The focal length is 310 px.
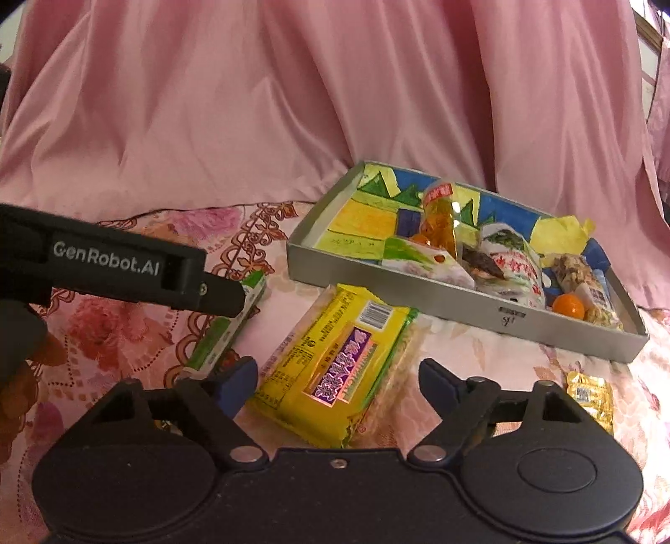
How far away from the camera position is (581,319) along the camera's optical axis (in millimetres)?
221

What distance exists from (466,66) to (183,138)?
43.1 cm

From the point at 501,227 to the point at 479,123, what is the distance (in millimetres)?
186

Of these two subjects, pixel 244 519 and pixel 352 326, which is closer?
pixel 244 519

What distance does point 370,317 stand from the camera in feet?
0.622

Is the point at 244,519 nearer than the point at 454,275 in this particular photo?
Yes

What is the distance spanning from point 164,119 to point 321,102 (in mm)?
238

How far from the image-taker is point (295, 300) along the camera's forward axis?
0.244 metres

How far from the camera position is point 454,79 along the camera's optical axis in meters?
0.364

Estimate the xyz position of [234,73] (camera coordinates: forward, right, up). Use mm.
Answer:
(382, -161, 336)

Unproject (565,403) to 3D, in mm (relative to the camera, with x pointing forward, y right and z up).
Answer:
(70, 67, -33)

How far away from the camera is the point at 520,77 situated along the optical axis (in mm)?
297

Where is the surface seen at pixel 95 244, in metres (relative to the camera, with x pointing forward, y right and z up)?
(0.066, -0.066, 0.012)

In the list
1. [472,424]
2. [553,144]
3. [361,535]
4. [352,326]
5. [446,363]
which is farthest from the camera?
[553,144]

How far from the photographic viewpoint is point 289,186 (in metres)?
0.388

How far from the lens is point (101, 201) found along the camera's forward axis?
0.305 metres

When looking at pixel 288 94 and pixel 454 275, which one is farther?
pixel 288 94

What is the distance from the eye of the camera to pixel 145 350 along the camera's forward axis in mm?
182

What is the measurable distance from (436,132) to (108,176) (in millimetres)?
491

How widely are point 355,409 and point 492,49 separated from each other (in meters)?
0.444

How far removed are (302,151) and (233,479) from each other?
446 millimetres

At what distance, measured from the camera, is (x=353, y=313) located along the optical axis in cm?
19.1

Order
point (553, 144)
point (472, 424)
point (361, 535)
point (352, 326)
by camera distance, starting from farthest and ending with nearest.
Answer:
point (553, 144), point (352, 326), point (472, 424), point (361, 535)
